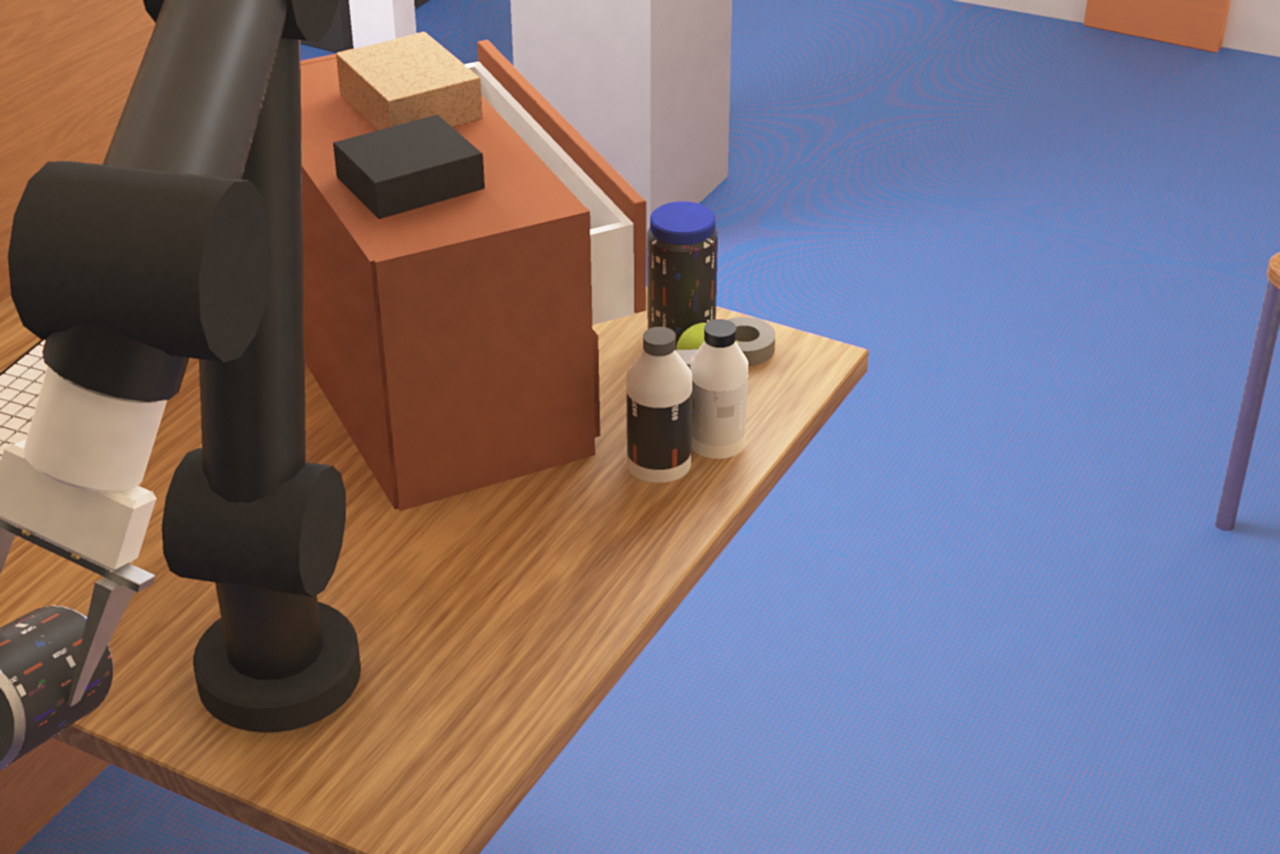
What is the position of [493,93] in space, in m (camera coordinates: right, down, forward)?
(-0.151, -0.344, 2.003)

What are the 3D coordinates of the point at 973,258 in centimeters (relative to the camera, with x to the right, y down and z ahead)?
(60.8, -30.7, 354.4)

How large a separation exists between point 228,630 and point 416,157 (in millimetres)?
455

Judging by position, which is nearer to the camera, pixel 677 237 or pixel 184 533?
pixel 184 533

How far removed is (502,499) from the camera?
5.978 ft

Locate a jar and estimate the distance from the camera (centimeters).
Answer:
(681, 266), 196.2 centimeters

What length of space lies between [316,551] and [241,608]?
82 mm

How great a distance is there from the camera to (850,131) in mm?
3949

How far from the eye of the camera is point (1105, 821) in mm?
2437

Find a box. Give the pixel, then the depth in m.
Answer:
[409,82], 1.831 m

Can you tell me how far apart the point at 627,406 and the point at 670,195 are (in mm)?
1808

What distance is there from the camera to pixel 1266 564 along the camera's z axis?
2840 mm

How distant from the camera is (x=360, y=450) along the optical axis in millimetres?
1878

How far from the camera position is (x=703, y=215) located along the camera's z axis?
1.971m

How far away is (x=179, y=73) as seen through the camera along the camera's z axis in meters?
1.180

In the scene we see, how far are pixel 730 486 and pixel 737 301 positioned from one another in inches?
63.67

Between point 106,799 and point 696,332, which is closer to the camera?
point 696,332

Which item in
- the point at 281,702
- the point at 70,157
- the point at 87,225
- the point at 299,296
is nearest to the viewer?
the point at 87,225

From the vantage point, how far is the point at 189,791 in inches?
60.93
